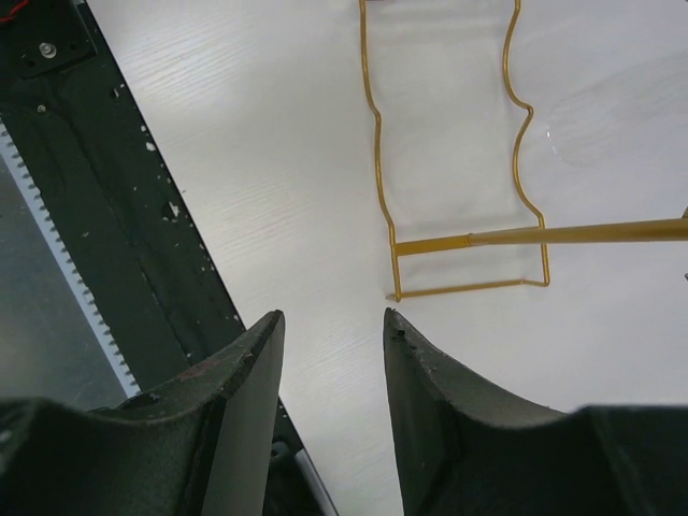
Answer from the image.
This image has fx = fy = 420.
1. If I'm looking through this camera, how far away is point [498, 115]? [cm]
About 44 centimeters
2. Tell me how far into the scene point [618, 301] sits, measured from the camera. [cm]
About 46 centimeters
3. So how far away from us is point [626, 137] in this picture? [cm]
About 46 centimeters
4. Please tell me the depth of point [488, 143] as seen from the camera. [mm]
About 439 millimeters
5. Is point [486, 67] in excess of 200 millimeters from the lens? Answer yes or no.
Yes
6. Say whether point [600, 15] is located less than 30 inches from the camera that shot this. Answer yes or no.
Yes
